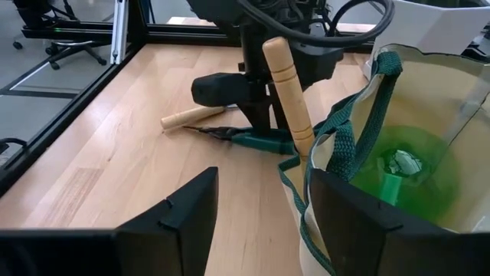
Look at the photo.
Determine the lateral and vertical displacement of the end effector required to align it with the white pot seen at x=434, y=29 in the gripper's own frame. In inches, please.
9.7 in right, 2.9 in up
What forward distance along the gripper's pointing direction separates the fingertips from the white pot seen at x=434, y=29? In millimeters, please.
266 mm
